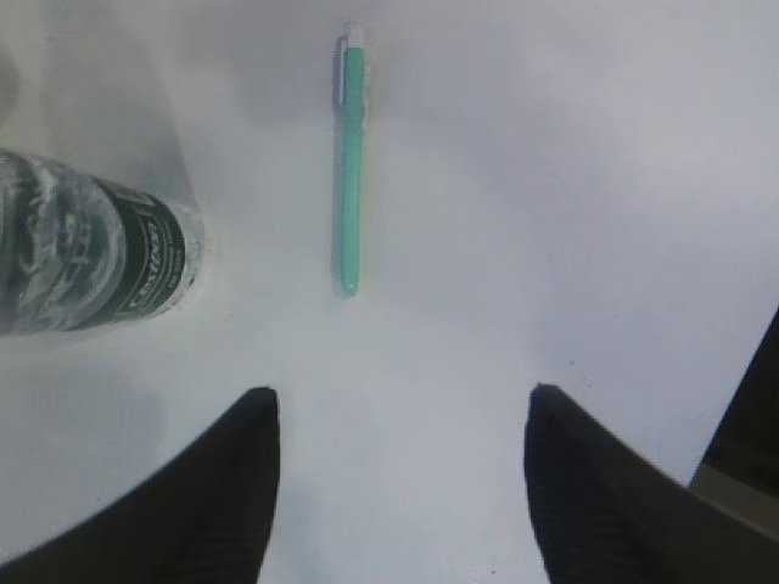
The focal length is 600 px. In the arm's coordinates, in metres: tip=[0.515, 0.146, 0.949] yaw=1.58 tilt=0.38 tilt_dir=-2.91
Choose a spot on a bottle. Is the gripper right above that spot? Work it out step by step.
Bottle: pixel (95, 252)
Spot straight below the gripper: (426, 340)
Offset right in the picture: about -0.107 m
Offset up in the picture: about 0.038 m
Picture right, in the arm's axes = (cos(yaw), sin(yaw)) = (cos(1.58), sin(1.58)) = (-0.009, 1.000)
Picture up, in the arm's axes = (-sin(yaw), cos(yaw)) = (-1.000, -0.009)
Move = offset right * picture right + offset up * picture up = -0.107 * (-0.009, 1.000) + 0.038 * (-1.000, -0.009) = (-0.037, -0.107) m
Goal = tip + move = (0.515, 0.146) + (-0.037, -0.107) = (0.478, 0.039) m
Length of the move = sqrt((-0.037)^2 + (-0.107)^2) = 0.113 m
Lined up (within 0.02 m)? 0.113 >= 0.02, so no
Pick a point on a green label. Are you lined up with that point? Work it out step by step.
Green label: pixel (150, 280)
Spot straight below the gripper: (426, 340)
Offset right in the picture: about -0.110 m
Offset up in the picture: about 0.029 m
Picture right, in the arm's axes = (cos(yaw), sin(yaw)) = (cos(1.58), sin(1.58)) = (-0.009, 1.000)
Picture up, in the arm's axes = (-sin(yaw), cos(yaw)) = (-1.000, -0.009)
Move = offset right * picture right + offset up * picture up = -0.110 * (-0.009, 1.000) + 0.029 * (-1.000, -0.009) = (-0.028, -0.110) m
Goal = tip + move = (0.515, 0.146) + (-0.028, -0.110) = (0.487, 0.036) m
Length of the move = sqrt((-0.028)^2 + (-0.110)^2) = 0.114 m
Lined up (within 0.02 m)? 0.114 >= 0.02, so no
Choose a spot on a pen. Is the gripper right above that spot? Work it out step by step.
Pen: pixel (353, 41)
Spot straight below the gripper: (426, 340)
Offset right in the picture: about -0.036 m
Offset up in the picture: about 0.144 m
Picture right, in the arm's axes = (cos(yaw), sin(yaw)) = (cos(1.58), sin(1.58)) = (-0.009, 1.000)
Picture up, in the arm's axes = (-sin(yaw), cos(yaw)) = (-1.000, -0.009)
Move = offset right * picture right + offset up * picture up = -0.036 * (-0.009, 1.000) + 0.144 * (-1.000, -0.009) = (-0.144, -0.037) m
Goal = tip + move = (0.515, 0.146) + (-0.144, -0.037) = (0.371, 0.109) m
Length of the move = sqrt((-0.144)^2 + (-0.037)^2) = 0.149 m
Lined up (within 0.02 m)? 0.149 >= 0.02, so no
